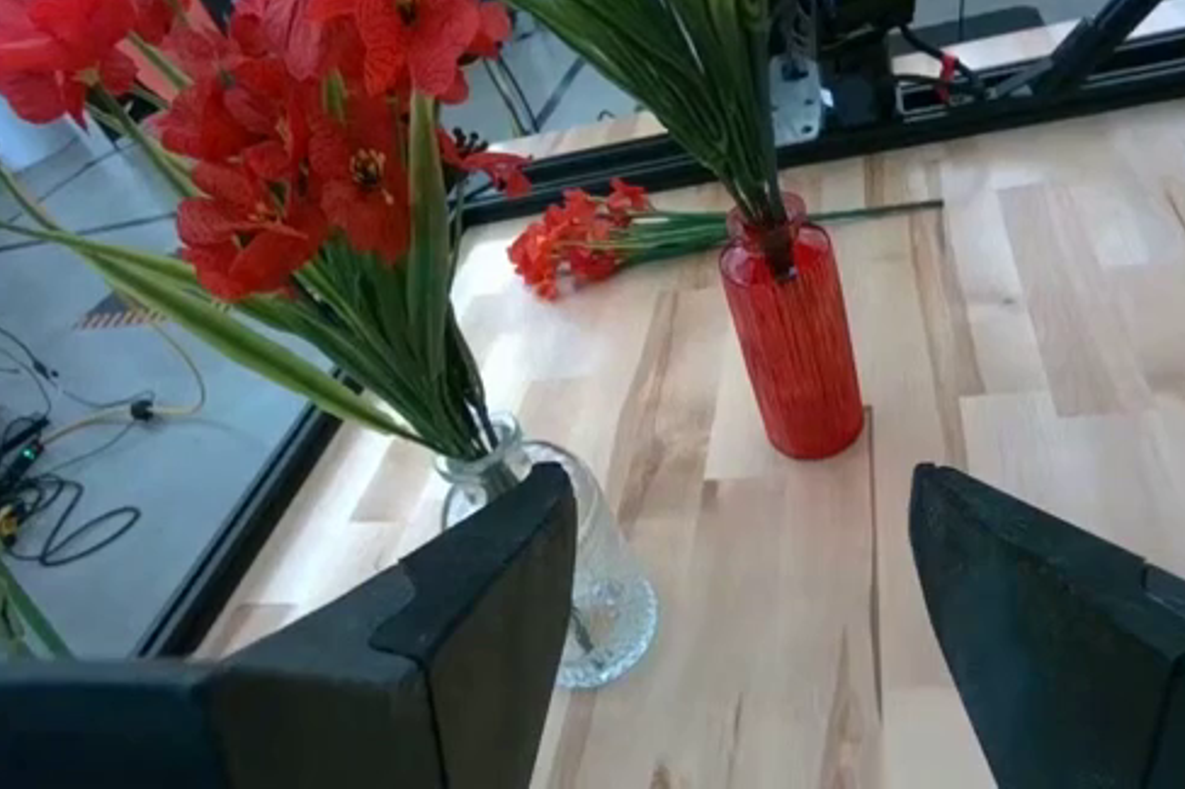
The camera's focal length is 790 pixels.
1. Is a small rightward camera yaw a good way to centre the red vase?
Yes
2. Which side of the photo is the red vase not on, left or right?
Left
